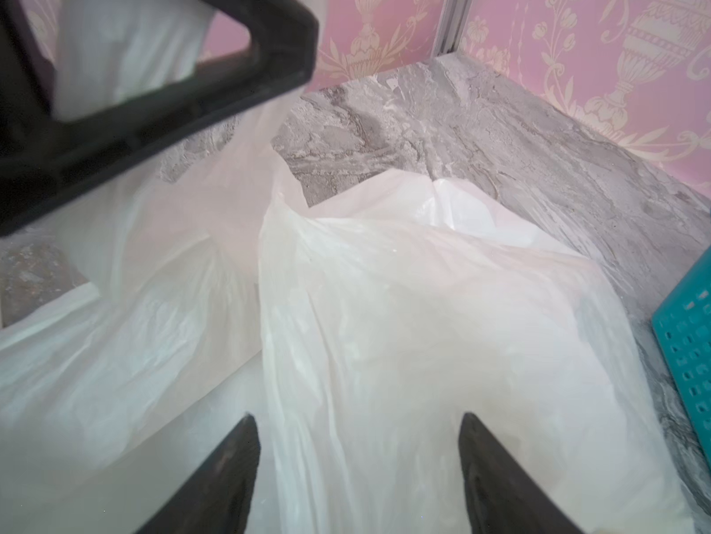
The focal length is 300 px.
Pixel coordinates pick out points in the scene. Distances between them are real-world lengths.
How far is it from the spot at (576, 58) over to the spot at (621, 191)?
23.6cm
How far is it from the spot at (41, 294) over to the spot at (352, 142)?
33.3cm
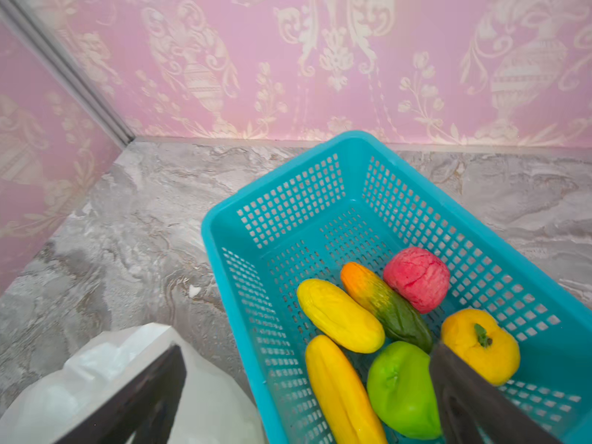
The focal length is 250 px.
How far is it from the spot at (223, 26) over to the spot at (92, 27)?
28.5cm
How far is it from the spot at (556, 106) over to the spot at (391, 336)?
42.2cm
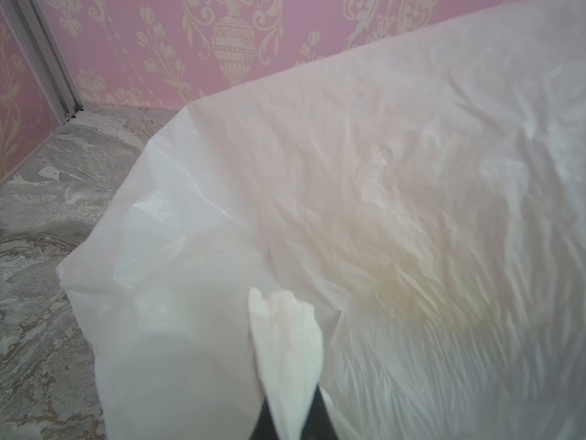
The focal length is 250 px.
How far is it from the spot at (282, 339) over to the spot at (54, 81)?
62.6cm
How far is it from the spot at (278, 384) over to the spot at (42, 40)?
62.7cm
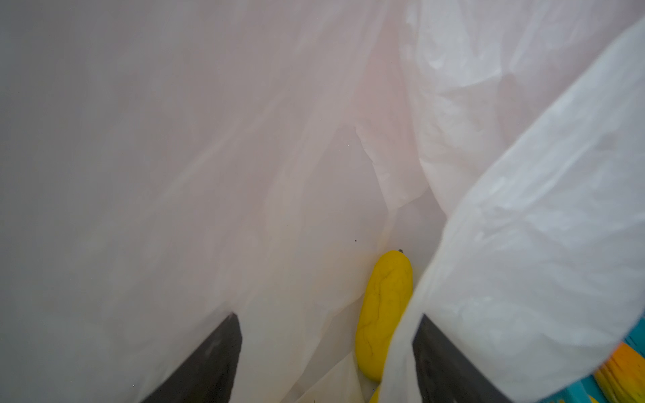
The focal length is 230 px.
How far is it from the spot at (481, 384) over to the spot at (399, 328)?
6.8cm
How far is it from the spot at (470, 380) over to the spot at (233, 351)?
8.0cm
